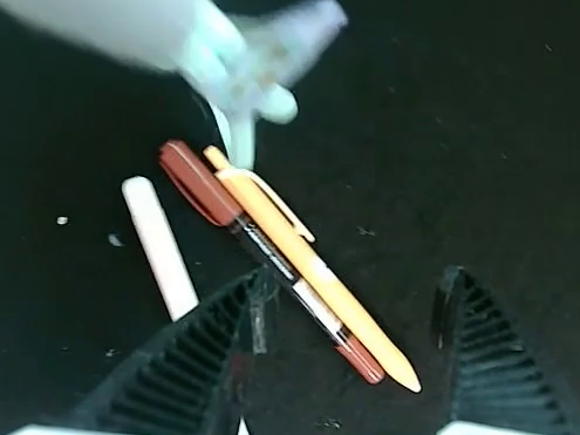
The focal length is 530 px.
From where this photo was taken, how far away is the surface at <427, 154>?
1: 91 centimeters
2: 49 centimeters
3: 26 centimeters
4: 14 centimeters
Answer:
3: 26 centimeters
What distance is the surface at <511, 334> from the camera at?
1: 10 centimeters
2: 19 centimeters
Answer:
1: 10 centimeters
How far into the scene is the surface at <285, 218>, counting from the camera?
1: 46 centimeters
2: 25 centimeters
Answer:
2: 25 centimeters
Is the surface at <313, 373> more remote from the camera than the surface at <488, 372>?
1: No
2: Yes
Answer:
2: Yes
